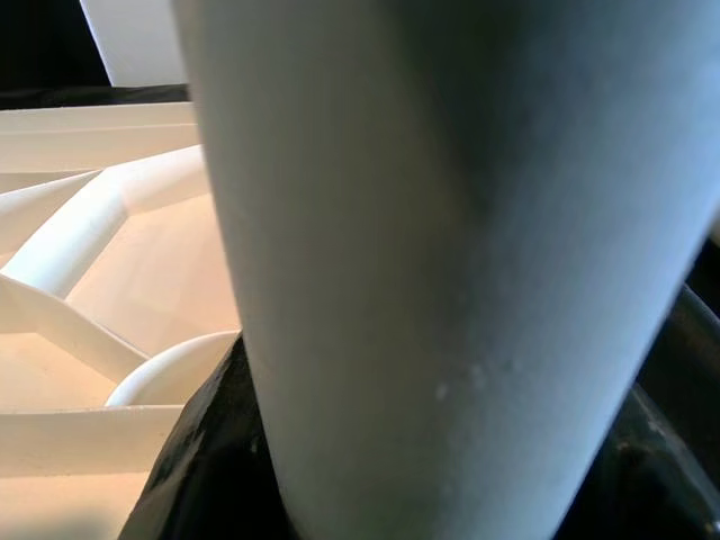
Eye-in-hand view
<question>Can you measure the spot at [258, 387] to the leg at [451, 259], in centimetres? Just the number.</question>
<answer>3.2</answer>
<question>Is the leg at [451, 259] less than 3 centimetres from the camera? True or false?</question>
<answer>False.</answer>
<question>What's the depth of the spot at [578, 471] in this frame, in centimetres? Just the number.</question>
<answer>6.1</answer>
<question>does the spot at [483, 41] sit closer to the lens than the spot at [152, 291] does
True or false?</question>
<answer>True.</answer>
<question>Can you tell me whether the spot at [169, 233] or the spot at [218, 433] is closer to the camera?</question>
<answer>spot at [218, 433]</answer>
